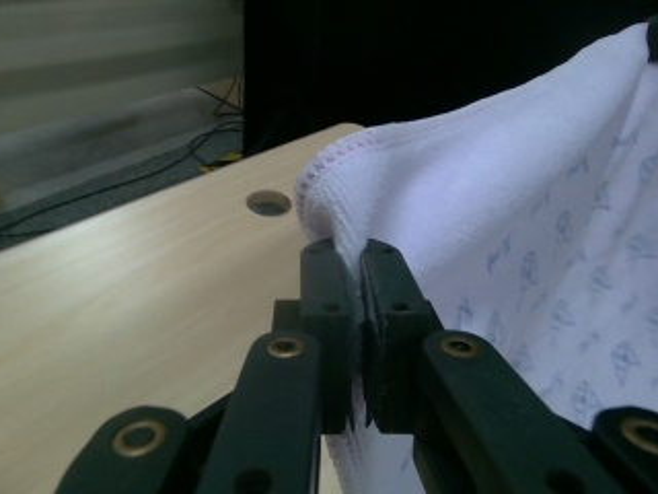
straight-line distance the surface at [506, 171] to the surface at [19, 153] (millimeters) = 1782
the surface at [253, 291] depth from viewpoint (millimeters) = 383
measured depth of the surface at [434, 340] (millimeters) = 74
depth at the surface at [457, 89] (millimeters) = 1074
